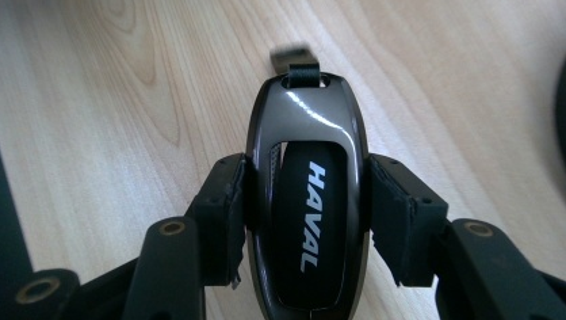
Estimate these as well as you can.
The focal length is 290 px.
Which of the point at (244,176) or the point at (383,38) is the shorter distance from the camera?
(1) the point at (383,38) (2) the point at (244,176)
(2)
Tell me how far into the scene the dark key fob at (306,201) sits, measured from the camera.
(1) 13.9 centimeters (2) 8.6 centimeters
(2)
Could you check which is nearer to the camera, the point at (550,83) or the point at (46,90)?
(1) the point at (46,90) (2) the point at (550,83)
(2)
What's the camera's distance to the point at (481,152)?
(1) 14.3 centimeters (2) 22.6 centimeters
(1)
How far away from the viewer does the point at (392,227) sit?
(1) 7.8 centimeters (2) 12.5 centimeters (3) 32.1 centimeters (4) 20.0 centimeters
(1)
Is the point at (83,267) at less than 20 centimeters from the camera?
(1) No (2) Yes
(2)
